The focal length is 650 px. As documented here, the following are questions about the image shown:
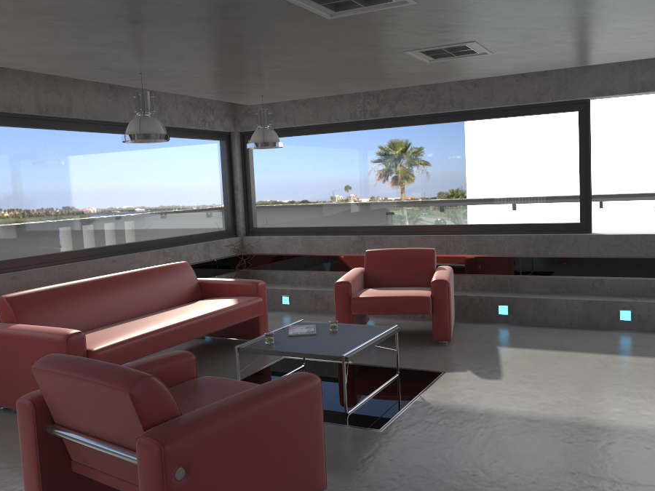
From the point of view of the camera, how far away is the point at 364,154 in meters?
8.46

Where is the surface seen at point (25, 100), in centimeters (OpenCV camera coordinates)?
(-287, -138, 622)

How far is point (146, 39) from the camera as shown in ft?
13.9

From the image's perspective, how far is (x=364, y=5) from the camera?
12.0ft

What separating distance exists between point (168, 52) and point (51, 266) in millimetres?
2952

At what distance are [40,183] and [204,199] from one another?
8.43 feet

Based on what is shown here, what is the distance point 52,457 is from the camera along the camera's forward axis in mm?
3258

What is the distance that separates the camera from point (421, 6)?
3.70 m

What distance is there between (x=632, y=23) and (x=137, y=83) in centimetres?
409

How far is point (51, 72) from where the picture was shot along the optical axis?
5192mm

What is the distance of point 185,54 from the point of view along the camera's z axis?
4.72m

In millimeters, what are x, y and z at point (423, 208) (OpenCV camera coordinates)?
(1216, -472, 8162)

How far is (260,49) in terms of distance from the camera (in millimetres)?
4672

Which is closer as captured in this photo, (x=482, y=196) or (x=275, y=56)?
(x=275, y=56)

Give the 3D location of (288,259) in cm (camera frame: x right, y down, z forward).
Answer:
(-54, 19, 896)

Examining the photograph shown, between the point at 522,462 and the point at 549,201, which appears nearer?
the point at 522,462

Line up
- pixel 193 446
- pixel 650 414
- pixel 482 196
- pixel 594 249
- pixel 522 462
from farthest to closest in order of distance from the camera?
pixel 482 196 → pixel 594 249 → pixel 650 414 → pixel 522 462 → pixel 193 446

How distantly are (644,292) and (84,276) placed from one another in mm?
5968

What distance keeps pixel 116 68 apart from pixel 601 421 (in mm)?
4410

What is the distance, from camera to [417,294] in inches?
252

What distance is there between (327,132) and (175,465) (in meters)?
6.50

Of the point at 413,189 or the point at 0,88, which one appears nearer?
the point at 0,88

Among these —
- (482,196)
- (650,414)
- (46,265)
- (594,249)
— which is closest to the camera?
(650,414)
